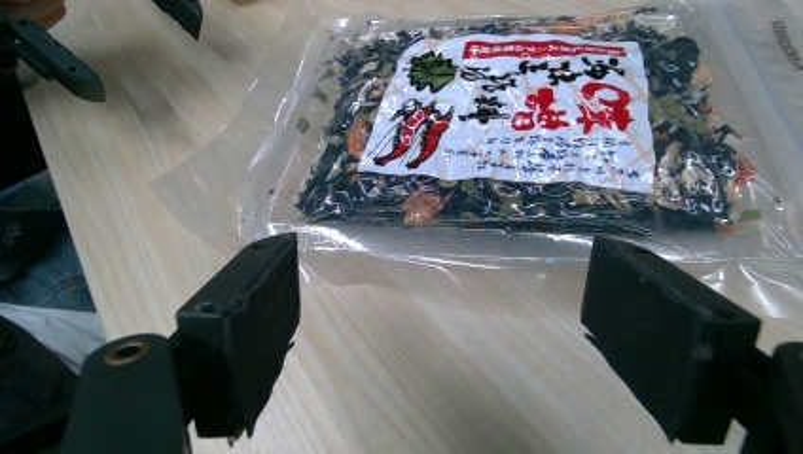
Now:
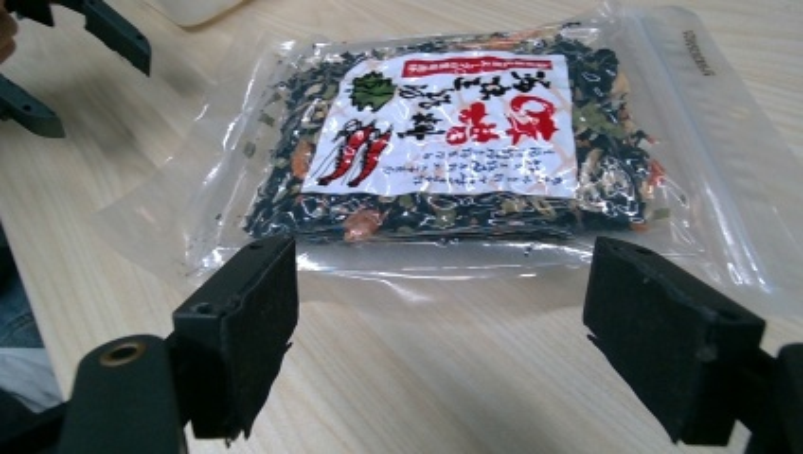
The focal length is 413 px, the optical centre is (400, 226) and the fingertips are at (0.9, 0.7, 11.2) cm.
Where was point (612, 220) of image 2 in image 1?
[693, 218]
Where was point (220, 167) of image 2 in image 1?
[272, 141]
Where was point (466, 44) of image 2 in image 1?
[531, 27]
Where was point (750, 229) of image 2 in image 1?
out of view
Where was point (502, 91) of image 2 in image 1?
[572, 77]
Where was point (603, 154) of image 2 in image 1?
[683, 148]
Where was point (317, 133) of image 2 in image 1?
[373, 111]
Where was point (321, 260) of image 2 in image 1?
[377, 242]
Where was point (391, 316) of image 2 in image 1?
[448, 304]
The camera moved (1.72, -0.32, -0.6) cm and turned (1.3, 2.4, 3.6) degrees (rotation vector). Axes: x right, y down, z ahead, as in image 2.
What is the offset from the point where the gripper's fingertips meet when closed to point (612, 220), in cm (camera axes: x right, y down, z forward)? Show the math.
In image 1: (693, 218)
Lens distortion: small
Corrected for the turn = (693, 218) rotated by (-1.3, -2.4, -3.6) degrees = (667, 210)
Disparity in x = 667 - 612 = 55 px
Pixels from centre = 667 - 400 = 267 px
Depth = (focal length * move right - pixels from centre * move ahead) / disparity = (413 * 1.72 - 267 * (-0.6)) / 55 = (710.36 - (-160.2)) / 55 = 870.56 / 55 = 15.8 cm
Right of the camera = (x - centre x) * depth / focal length = (612 - 400) * 15.8 / 413 = 8.1 cm
Down from the camera = (y - centre y) * depth / focal length = (220 - 226) * 15.8 / 413 = -0.2 cm
Offset = (right, down, depth) - fingertips = (8.1, -0.2, 15.8) - (0.9, 0.7, 11.2) = (7.2, -0.9, 4.6) cm
Between the fingers? no
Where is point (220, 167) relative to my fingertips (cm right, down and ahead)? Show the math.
In image 1: (272, 141)
Lens distortion: small
Corrected for the turn = (272, 141) rotated by (-1.3, -2.4, -3.6) degrees = (248, 158)
Disparity in x = 248 - 220 = 28 px
Pixels from centre = 248 - 400 = -152 px
Depth = (focal length * move right - pixels from centre * move ahead) / disparity = (413 * 1.72 - (-152) * (-0.6)) / 28 = (710.36 - 91.2) / 28 = 619.16 / 28 = 22.1 cm
Right of the camera = (x - centre x) * depth / focal length = (220 - 400) * 22.1 / 413 = -9.6 cm
Down from the camera = (y - centre y) * depth / focal length = (167 - 226) * 22.1 / 413 = -3.2 cm
Offset = (right, down, depth) - fingertips = (-9.6, -3.2, 22.1) - (0.9, 0.7, 11.2) = (-10.5, -3.9, 10.9) cm
Between the fingers? no
